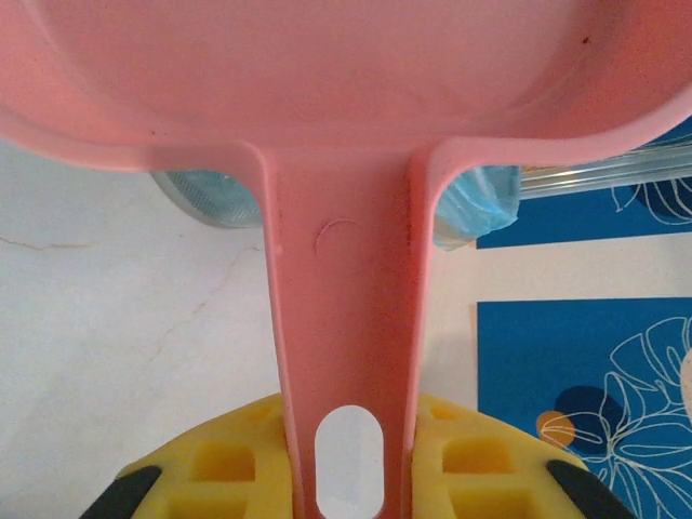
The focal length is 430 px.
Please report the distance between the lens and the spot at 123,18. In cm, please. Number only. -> 9.0
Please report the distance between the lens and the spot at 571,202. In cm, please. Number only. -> 81.5
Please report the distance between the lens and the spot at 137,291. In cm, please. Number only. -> 35.8
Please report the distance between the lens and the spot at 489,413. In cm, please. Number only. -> 79.4
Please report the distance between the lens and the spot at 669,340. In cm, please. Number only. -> 68.9
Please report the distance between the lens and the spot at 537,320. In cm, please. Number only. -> 79.4
